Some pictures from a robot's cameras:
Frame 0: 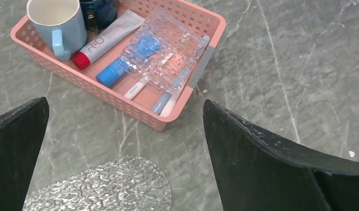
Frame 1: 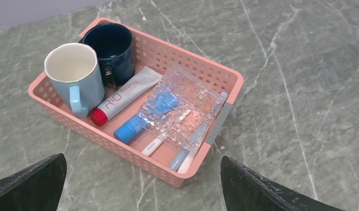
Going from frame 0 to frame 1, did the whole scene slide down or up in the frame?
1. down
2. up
1.

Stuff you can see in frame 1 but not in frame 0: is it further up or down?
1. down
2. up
2.

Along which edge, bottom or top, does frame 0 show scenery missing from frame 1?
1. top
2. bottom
2.

